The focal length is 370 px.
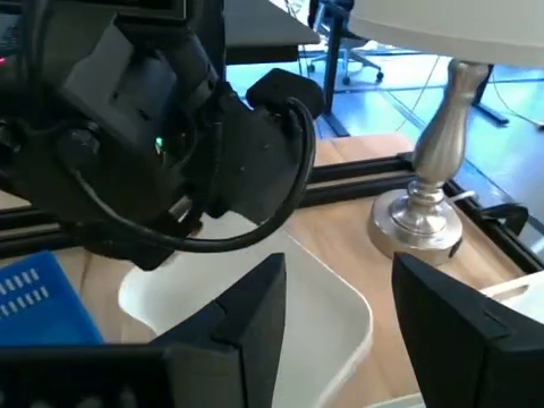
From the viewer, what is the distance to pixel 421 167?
454mm

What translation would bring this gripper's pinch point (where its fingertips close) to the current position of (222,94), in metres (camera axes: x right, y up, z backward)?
(-0.044, 0.072, -0.074)

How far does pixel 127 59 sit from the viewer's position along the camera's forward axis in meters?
0.159

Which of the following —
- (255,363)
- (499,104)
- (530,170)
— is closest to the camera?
(255,363)

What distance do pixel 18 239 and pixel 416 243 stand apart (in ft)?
1.672

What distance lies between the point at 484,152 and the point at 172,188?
2843 millimetres

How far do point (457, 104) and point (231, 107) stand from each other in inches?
12.29

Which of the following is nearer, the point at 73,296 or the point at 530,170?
the point at 73,296

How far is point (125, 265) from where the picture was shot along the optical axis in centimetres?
47.4

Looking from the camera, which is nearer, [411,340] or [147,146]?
[411,340]

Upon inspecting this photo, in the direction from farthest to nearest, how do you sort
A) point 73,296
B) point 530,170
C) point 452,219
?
point 530,170, point 452,219, point 73,296

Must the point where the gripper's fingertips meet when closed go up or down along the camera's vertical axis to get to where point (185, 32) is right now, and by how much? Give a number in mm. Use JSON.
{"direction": "up", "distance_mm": 94}

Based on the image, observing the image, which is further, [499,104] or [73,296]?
[499,104]

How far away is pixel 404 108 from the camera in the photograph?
3.013m

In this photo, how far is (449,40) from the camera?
0.888 feet

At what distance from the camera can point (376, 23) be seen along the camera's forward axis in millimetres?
312

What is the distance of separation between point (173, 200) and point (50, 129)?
0.057 metres

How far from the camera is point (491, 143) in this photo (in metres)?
2.619

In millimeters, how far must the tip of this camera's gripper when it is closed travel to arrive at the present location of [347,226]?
449

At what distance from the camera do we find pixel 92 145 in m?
0.150

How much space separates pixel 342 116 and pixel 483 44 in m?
2.678

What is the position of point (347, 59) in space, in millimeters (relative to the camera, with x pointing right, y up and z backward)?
(788, 1499, -3755)

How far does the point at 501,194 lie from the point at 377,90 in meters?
1.611

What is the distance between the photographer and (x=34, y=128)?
14.9 centimetres

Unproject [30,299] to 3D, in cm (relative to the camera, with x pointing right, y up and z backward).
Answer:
(-25.0, -10.0, -40.3)

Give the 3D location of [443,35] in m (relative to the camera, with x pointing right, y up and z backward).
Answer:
(0.133, 0.130, -0.272)

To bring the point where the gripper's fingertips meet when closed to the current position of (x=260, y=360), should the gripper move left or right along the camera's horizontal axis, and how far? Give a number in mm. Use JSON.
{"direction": "left", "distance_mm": 23}
